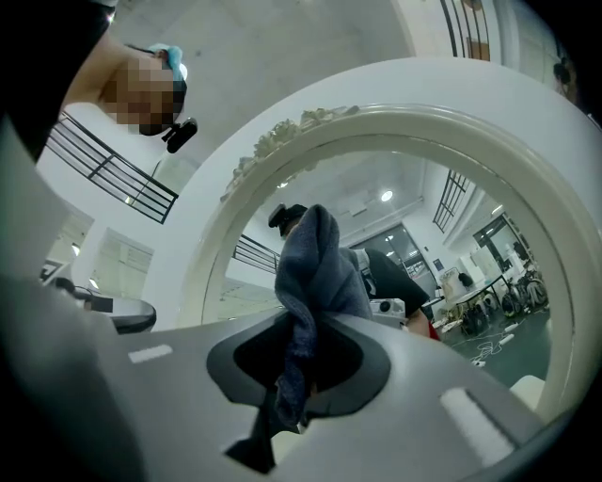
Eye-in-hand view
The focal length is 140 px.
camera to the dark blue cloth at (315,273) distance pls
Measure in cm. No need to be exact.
10 cm.
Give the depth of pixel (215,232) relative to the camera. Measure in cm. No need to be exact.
24 cm.
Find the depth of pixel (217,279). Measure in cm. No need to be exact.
24 cm.
